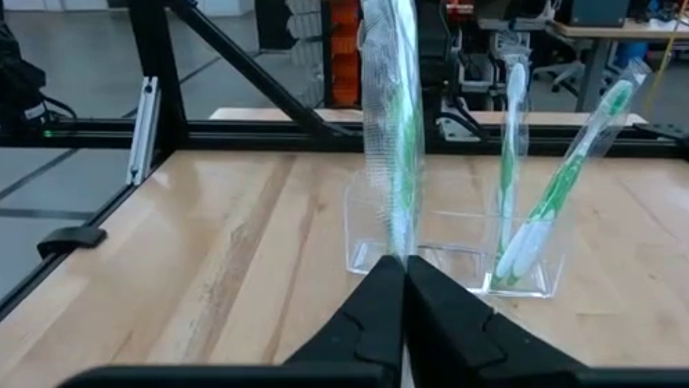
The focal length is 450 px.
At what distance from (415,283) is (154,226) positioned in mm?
444

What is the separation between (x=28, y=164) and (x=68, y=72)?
132.0cm

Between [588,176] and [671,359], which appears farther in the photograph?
[588,176]

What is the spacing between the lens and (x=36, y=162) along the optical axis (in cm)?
245.4

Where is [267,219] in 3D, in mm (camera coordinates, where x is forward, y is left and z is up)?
(482, 82, -27)

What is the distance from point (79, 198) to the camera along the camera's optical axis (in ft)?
6.89

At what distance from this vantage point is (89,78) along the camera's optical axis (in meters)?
3.31

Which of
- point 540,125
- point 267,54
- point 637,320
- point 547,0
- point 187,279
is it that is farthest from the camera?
point 267,54

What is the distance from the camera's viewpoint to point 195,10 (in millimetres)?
564

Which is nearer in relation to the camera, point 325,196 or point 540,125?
point 325,196

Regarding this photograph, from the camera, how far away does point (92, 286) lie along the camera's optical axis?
0.39m

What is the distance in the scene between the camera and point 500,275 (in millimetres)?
366

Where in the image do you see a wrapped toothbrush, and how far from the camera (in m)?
[389, 111], 0.112 m

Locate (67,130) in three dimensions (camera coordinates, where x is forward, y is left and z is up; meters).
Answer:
(0.671, 0.410, 0.093)

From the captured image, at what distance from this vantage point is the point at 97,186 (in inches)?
86.88

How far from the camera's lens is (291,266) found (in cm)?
41.2

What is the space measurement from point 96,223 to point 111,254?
2.60 inches

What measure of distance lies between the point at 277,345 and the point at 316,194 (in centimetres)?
22.6
